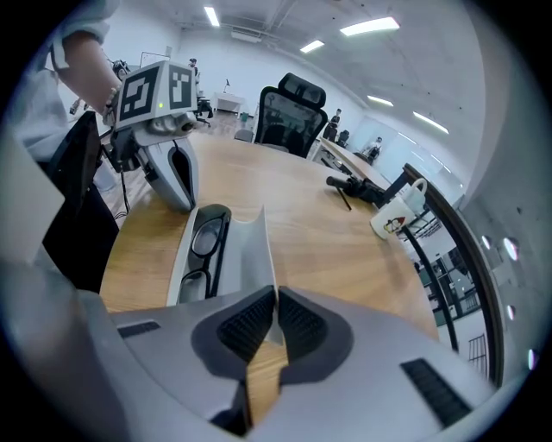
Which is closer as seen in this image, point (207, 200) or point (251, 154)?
point (207, 200)

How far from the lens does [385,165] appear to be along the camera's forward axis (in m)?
3.792

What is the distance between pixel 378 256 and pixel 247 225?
341 millimetres

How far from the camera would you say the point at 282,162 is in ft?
1.370

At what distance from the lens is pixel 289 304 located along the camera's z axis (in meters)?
0.087

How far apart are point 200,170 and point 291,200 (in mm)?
219

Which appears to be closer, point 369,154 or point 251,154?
point 251,154

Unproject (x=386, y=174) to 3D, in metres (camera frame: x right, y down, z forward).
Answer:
(3.925, -1.669, 3.755)

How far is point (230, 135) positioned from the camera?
7.546 feet

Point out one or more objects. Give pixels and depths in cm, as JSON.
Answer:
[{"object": "mug", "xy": [399, 216], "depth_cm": 29.3}]

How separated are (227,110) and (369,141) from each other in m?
5.576

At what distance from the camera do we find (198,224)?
17.0 centimetres

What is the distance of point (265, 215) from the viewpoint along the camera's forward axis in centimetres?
23.0

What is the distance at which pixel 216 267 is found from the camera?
14.7cm

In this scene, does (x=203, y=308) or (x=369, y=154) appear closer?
(x=203, y=308)

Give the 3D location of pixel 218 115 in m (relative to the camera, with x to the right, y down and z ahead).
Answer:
(-1.849, -3.237, 3.107)

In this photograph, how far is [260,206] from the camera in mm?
247

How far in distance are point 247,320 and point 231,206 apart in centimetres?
18.5
